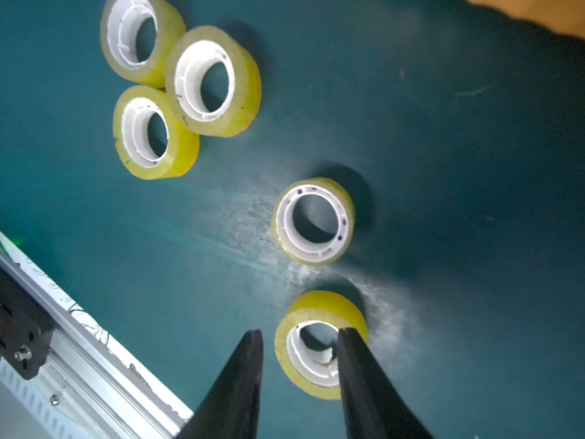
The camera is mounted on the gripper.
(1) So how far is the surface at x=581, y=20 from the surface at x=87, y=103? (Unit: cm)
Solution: 26.6
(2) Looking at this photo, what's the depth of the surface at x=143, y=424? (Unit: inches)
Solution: 8.2
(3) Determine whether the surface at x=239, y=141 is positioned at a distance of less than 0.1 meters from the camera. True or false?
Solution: False
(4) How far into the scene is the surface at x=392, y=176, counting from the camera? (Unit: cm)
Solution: 12.1
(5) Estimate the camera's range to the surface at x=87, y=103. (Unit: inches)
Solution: 6.7
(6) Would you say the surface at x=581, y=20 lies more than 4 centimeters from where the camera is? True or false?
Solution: True
